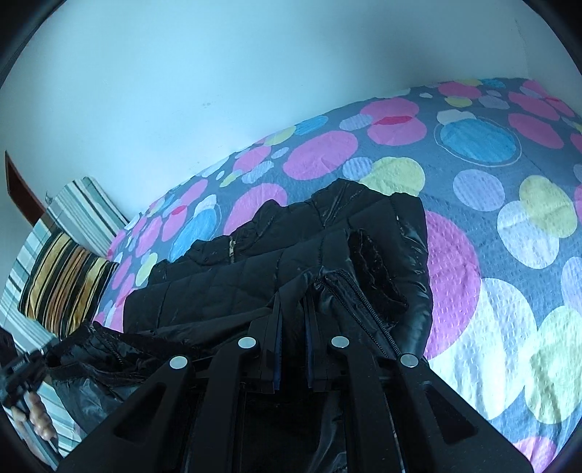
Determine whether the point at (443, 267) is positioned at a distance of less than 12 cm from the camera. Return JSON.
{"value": false}
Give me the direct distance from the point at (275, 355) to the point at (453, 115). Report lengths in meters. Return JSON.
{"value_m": 0.490}
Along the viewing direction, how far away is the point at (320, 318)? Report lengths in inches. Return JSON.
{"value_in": 3.7}
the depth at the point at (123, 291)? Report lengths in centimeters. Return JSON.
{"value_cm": 49.7}
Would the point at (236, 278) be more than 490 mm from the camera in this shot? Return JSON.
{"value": false}
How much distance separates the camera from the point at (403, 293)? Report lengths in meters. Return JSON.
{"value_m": 0.160}
